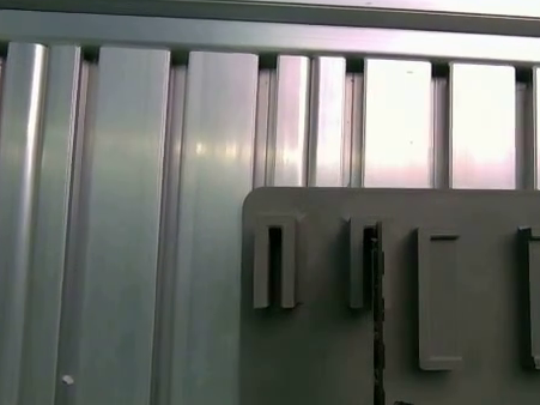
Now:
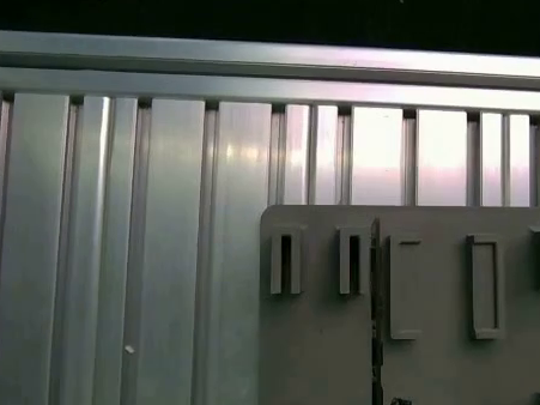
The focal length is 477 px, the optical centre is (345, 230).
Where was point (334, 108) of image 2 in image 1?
[341, 61]
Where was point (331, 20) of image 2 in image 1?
hidden
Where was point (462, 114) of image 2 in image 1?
[510, 70]
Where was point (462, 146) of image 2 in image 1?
[510, 112]
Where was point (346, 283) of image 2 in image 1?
[358, 293]
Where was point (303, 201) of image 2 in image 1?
[300, 183]
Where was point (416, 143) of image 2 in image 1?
[449, 107]
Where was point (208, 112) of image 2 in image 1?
[176, 66]
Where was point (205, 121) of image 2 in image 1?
[171, 79]
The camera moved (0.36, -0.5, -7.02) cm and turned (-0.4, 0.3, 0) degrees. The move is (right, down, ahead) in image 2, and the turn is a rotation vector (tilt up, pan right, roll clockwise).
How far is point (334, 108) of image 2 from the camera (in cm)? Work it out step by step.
In image 1: (341, 61)
Lens distortion: small
With the camera's turn undone = (341, 61) rotated by (0.4, -0.3, 0) degrees = (338, 57)
Shift in y = 57 − 108 = -51 px
Pixels from centre = 57 − 230 = -173 px
Depth = (focal length × move down − pixels from centre × move ahead) / shift = (477 × (-0.5) − (-173) × (-7.02)) / (-51) = (-238.5 − 1214.46) / (-51) = -1452.96 / (-51) = 28.5 cm
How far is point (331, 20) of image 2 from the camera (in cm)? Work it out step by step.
In image 1: hidden, so can't triangulate
Depth ≈ 110.2 cm
